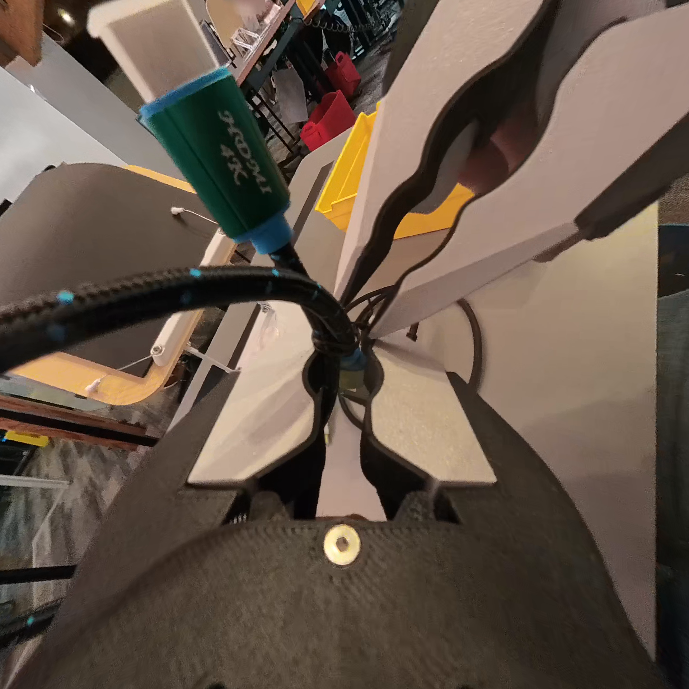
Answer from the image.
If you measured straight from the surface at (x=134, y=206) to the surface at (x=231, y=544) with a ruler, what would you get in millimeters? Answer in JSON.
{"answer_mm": 542}

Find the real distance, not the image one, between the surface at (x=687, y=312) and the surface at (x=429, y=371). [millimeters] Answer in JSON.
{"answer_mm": 308}

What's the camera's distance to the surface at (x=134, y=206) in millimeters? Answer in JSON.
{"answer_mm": 434}

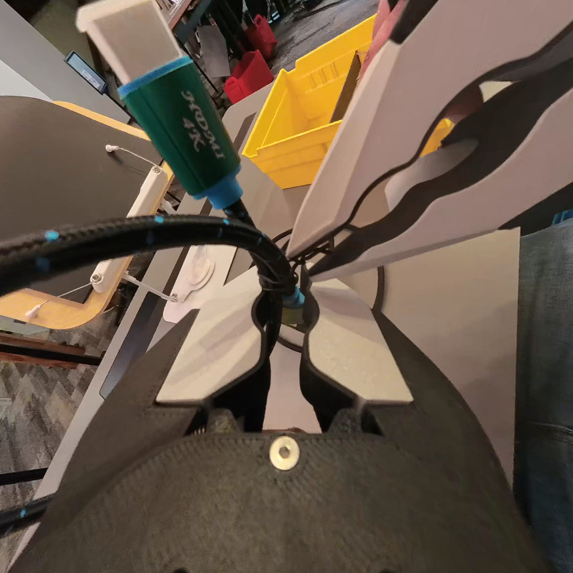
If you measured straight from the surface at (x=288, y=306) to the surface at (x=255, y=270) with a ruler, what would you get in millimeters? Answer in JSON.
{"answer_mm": 24}

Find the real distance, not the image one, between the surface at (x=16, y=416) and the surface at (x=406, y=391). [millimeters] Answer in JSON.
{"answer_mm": 4099}

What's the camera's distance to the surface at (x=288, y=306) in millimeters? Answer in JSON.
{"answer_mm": 112}

